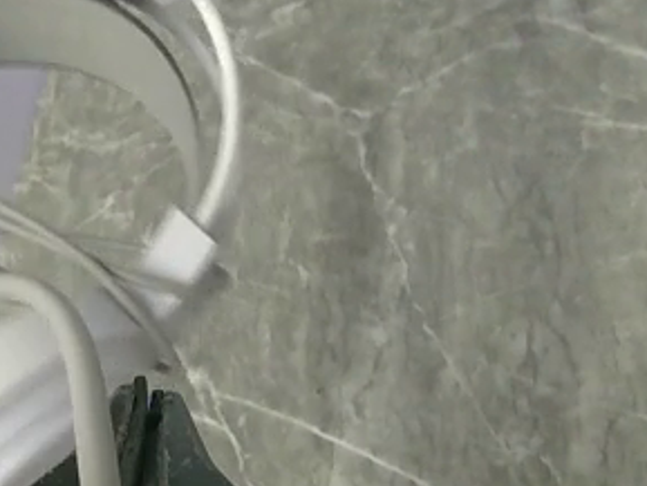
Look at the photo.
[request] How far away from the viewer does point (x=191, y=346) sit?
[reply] 24.3 inches
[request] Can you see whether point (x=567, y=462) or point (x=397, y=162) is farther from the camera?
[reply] Point (x=397, y=162)
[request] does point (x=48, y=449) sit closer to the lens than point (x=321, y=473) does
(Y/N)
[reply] Y
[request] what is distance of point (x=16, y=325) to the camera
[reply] 9.1 inches
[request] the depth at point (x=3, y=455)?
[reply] 8.7 inches
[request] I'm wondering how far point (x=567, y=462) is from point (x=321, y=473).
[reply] 5.6 inches
